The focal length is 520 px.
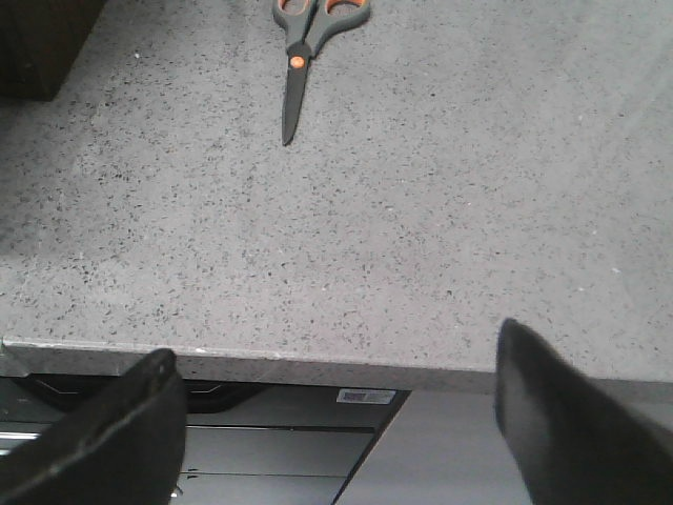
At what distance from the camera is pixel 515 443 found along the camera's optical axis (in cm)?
10.7

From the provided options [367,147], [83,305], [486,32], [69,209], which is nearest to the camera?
[83,305]

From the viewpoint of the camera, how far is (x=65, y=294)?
0.275 metres

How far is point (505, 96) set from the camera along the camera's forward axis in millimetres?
404

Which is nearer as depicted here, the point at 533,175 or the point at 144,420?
the point at 144,420

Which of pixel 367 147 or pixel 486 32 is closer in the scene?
pixel 367 147

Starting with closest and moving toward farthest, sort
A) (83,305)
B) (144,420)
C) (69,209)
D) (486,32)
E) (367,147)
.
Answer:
(144,420) < (83,305) < (69,209) < (367,147) < (486,32)

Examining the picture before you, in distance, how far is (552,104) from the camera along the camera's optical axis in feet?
1.323

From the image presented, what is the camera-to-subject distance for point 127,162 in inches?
12.94

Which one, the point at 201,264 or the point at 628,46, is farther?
the point at 628,46

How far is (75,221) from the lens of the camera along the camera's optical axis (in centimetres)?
30.0

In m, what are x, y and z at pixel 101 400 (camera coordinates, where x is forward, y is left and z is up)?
(0.089, 0.040, -0.027)

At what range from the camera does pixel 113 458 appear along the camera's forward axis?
0.082m

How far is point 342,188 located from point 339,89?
0.316 feet

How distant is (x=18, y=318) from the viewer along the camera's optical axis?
0.265 m

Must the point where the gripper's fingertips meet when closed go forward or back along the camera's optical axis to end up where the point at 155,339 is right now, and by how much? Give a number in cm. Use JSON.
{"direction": "forward", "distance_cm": 15.0}

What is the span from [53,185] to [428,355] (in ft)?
0.789

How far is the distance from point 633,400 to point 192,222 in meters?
0.275

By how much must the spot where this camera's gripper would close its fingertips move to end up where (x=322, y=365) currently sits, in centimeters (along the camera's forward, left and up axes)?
(15.7, 0.9, -3.4)

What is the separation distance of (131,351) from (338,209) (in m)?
0.143

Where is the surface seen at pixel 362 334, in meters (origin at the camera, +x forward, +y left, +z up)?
(0.279, -0.016, -0.051)

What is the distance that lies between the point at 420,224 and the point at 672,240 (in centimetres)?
16.6

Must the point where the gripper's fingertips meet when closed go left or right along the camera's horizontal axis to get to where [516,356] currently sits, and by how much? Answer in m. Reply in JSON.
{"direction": "right", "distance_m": 0.034}

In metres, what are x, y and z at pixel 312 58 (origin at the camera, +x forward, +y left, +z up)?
(0.405, 0.016, 0.142)

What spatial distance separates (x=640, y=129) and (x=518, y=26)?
141mm

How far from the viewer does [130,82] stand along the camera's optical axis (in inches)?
14.54

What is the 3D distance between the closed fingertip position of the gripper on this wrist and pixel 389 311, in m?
0.175
